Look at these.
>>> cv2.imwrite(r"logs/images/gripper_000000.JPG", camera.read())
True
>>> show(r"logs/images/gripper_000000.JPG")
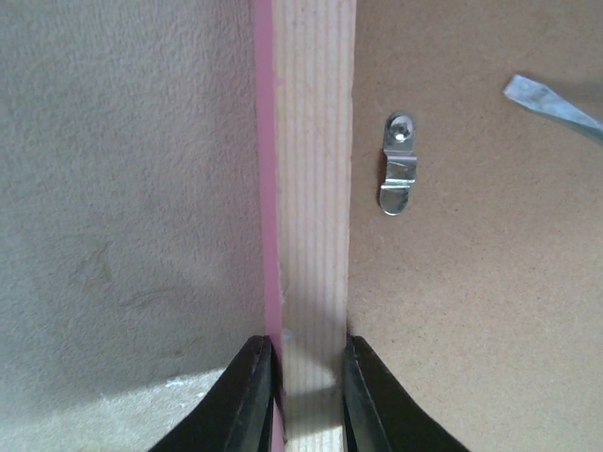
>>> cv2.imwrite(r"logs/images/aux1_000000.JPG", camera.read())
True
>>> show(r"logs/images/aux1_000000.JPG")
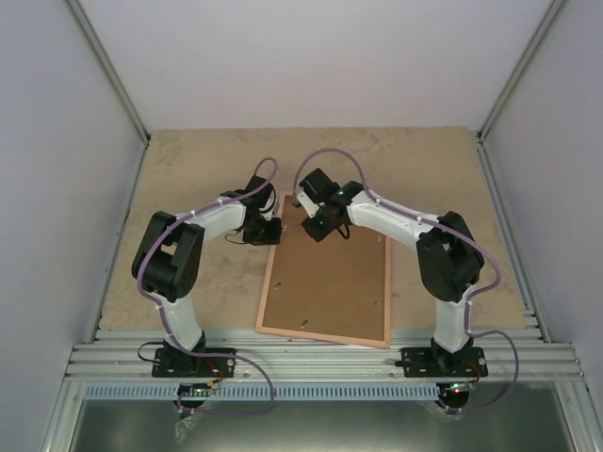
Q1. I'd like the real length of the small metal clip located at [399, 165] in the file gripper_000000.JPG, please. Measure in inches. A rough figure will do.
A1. The longest side of the small metal clip located at [399, 165] in the file gripper_000000.JPG is approximately 1 inch.

